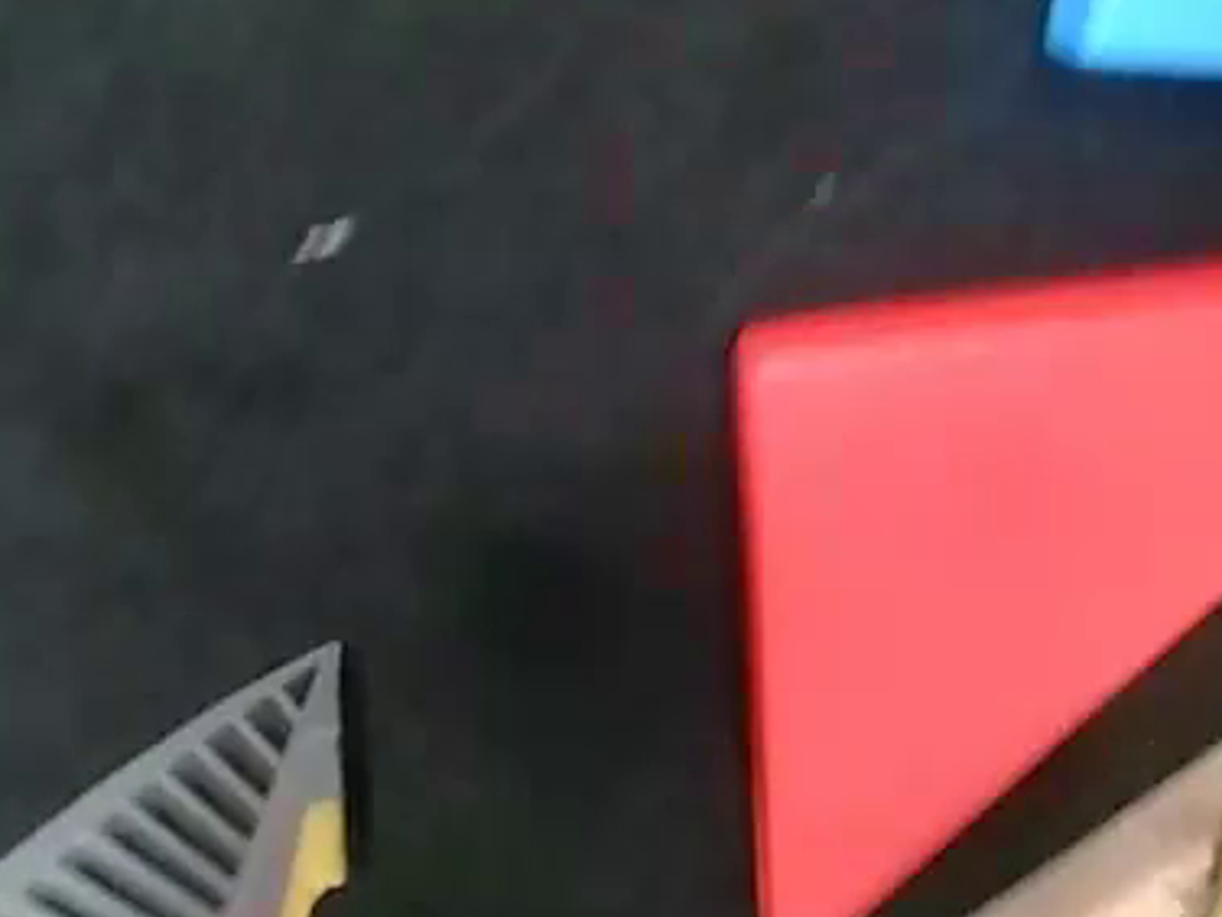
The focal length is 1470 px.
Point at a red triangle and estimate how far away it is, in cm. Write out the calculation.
Pixel: (1009, 486)
Edges: (888, 306), (1178, 636)
Apparent size = √((1178 − 888)² + (636 − 306)²) = 439 px
True size ≈ 4.1 cm
Depth = focal length × true size / apparent size = 1470 × 4.1 / 439 = 13.7 cm
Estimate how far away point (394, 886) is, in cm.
15.8
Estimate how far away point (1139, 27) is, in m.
0.11
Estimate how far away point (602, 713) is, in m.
0.15
